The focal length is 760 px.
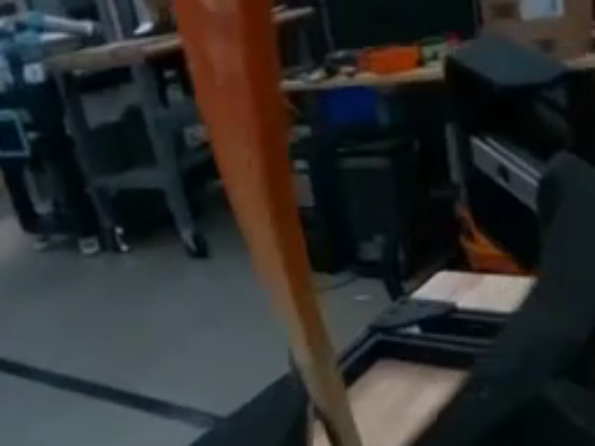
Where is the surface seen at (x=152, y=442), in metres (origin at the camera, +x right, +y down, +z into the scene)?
(-0.420, 0.642, 2.194)

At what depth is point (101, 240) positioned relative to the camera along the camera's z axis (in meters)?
4.064

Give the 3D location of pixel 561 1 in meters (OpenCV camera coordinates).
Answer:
(0.852, -0.712, 2.414)

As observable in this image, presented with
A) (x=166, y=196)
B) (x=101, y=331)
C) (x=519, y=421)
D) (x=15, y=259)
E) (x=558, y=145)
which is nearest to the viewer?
(x=519, y=421)

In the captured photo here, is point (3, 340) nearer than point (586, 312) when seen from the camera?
No

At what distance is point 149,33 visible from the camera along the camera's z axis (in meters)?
3.905

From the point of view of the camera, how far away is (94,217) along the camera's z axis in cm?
408.4

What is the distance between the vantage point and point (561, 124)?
169 mm

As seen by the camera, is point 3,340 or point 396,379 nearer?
point 396,379

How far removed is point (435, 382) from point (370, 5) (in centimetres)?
405.5

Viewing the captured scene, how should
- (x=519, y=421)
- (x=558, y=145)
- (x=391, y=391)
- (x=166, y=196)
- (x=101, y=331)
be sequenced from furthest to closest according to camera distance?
(x=166, y=196) > (x=101, y=331) > (x=391, y=391) > (x=558, y=145) > (x=519, y=421)

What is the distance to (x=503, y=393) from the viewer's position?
11.8 centimetres

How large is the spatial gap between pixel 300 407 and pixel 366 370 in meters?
0.564

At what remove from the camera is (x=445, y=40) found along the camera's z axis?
3.238 m

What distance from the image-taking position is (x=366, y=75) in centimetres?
301.9

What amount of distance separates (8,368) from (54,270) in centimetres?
108.2

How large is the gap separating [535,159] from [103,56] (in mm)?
3642

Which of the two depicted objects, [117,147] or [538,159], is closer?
[538,159]

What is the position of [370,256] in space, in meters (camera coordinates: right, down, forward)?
(0.300, 0.139, 3.029)

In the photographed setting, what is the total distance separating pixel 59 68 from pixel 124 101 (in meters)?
0.328

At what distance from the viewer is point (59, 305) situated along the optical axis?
344.3cm

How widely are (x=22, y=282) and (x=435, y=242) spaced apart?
2.122m

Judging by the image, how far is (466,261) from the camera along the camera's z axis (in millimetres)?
2904
